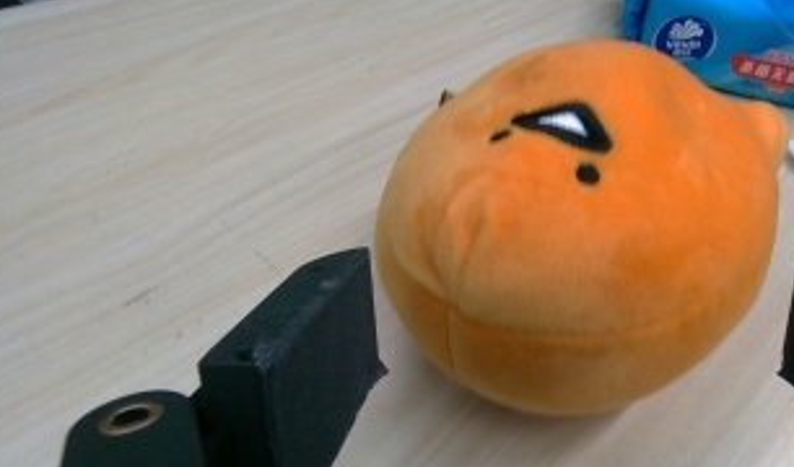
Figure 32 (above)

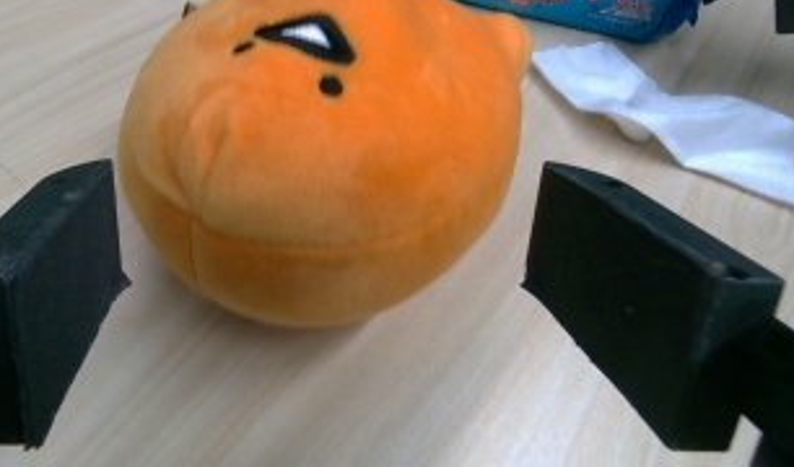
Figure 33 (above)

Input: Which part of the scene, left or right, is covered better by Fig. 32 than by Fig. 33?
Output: left
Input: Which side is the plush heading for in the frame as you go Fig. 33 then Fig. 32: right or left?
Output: right
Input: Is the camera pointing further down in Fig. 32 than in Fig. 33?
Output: no
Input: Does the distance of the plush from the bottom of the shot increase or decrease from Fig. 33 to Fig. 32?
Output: decrease
